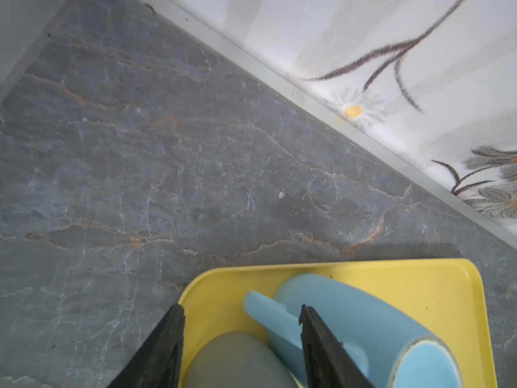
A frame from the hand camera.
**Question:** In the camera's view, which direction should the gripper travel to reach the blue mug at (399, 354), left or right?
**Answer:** Right.

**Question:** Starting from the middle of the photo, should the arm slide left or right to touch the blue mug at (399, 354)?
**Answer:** Right.

